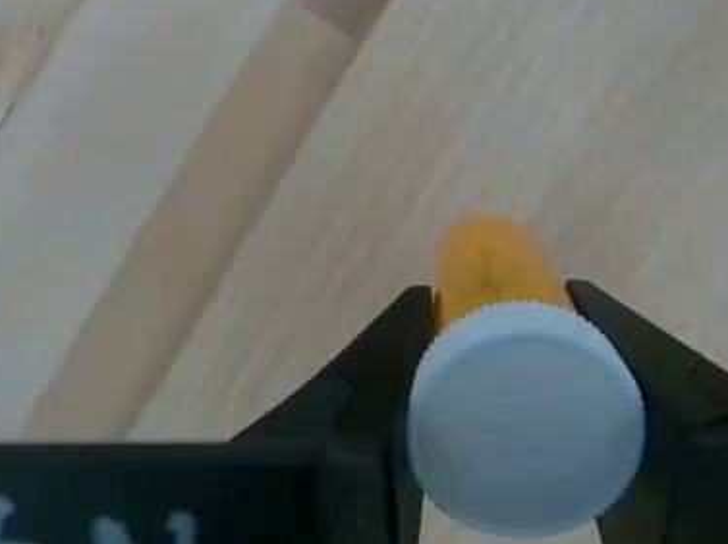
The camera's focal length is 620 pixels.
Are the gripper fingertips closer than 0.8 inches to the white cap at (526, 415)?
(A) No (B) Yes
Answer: (A) No
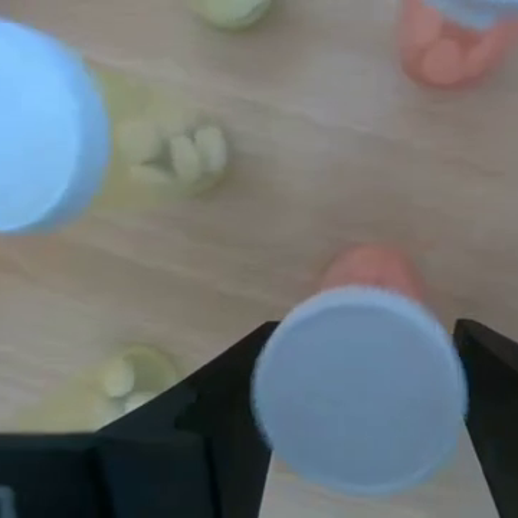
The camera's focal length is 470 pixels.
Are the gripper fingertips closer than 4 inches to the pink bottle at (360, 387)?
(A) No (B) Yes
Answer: (B) Yes
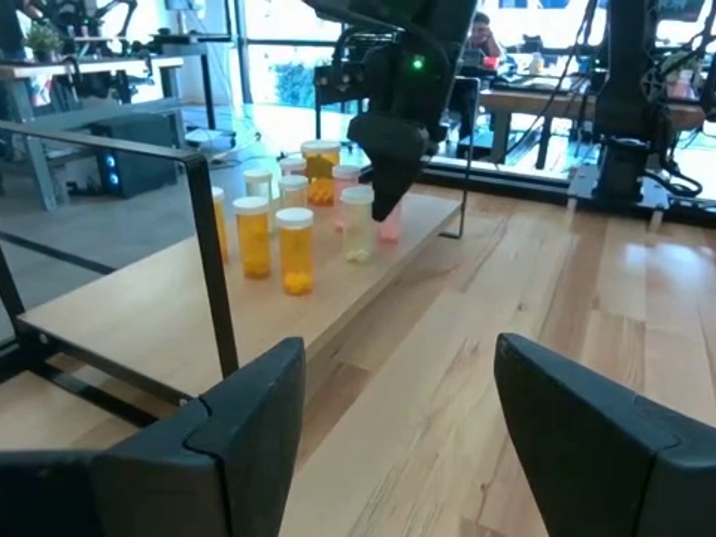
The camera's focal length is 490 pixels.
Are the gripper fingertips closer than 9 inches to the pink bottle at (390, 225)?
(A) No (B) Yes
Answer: (A) No
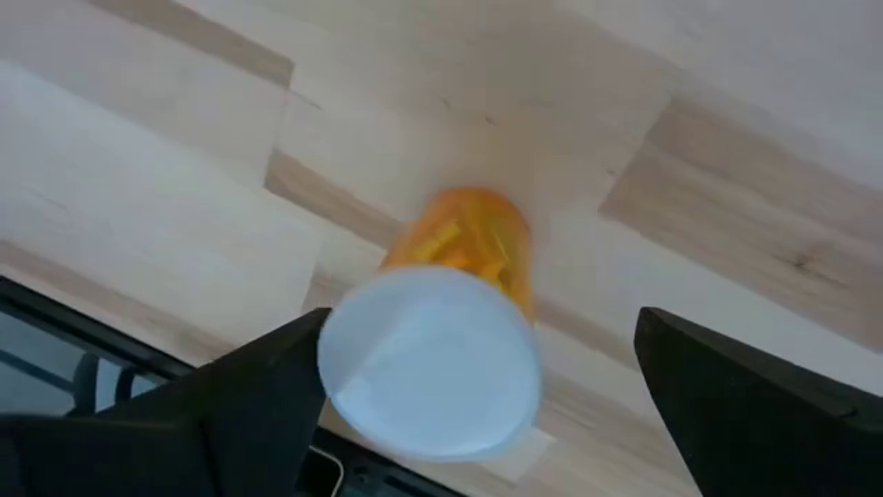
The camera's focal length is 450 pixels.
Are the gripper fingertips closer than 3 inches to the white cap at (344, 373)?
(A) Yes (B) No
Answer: (A) Yes
